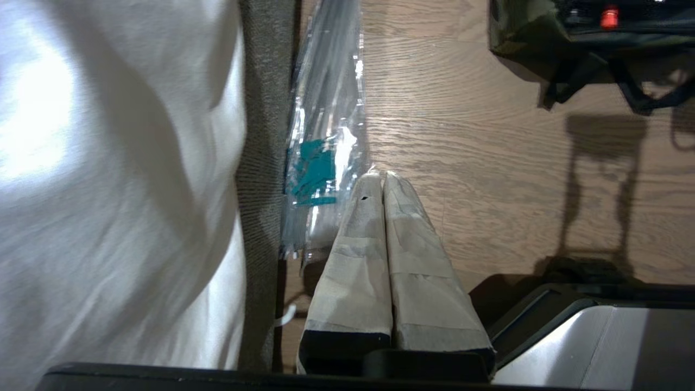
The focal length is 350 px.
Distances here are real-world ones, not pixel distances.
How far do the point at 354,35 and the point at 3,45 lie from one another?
537mm

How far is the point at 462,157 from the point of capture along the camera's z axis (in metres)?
0.611

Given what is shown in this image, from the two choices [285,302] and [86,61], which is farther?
[285,302]

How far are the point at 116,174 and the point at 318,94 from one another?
1.482ft

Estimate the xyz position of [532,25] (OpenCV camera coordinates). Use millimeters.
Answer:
(251, -241, 475)

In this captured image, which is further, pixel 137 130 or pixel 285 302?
pixel 285 302

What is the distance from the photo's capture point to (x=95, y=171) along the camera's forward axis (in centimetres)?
13.1

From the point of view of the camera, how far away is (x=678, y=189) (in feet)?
1.963

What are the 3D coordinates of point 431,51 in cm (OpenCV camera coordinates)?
(14.0, -25.6, 59.7)

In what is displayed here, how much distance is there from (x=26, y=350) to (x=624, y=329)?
0.514m

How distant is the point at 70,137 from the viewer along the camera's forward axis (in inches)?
4.70

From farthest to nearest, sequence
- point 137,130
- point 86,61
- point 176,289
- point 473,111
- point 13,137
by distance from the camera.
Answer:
point 473,111, point 176,289, point 137,130, point 86,61, point 13,137

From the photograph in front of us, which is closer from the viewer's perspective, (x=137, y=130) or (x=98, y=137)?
(x=98, y=137)

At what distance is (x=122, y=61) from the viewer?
15.5 centimetres

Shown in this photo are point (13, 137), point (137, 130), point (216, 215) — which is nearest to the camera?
point (13, 137)

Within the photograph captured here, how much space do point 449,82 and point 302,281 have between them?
0.428 metres

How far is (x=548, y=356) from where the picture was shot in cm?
40.2

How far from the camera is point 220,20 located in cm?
23.1

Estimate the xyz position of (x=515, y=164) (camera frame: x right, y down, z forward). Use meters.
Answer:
(0.289, -0.065, 0.608)

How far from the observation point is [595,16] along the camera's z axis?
1.467 feet

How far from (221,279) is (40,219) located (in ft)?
0.502

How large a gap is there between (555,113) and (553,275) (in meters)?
0.274

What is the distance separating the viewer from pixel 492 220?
62.0 centimetres
